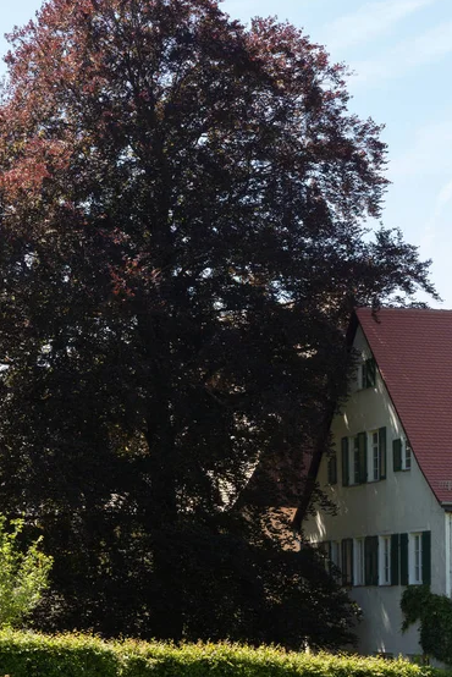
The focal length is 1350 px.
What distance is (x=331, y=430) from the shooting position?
40.9 metres

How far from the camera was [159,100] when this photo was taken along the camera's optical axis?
34.2m

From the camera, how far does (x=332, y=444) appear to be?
37.6 meters

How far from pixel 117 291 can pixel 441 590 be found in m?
10.7

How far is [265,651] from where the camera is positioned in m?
23.7

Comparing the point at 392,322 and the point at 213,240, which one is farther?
the point at 392,322

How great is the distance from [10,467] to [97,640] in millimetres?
9382

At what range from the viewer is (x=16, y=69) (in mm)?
34108

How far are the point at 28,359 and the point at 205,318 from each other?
469 centimetres

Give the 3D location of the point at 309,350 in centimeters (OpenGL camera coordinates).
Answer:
(212, -29, -3410)

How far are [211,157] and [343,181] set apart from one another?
3959 mm

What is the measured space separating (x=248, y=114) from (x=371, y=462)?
10.5 metres

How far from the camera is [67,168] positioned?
104ft

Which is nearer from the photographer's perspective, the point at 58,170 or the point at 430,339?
the point at 58,170

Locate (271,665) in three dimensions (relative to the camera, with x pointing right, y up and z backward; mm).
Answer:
(795, -5672, -23389)

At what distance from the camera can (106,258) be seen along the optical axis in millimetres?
31458

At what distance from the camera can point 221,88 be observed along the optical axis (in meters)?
33.8

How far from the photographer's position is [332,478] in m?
40.9

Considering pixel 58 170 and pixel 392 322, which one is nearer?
pixel 58 170

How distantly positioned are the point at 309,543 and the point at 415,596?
20.2 ft

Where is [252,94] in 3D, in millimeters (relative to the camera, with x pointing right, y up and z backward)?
(662, 6144, -33978)
